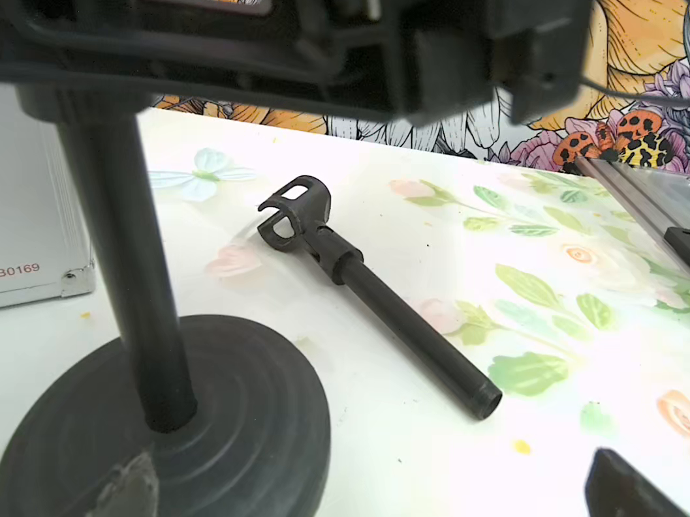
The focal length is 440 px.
1. Tell me if the black round ribbed disc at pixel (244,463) is further right than the fingers.
(A) No (B) Yes
(A)
2. Tell me how far into the scene the black round ribbed disc sits, measured from the camera.
(A) 153 mm (B) 27 mm (C) 48 mm (D) 86 mm
(A)
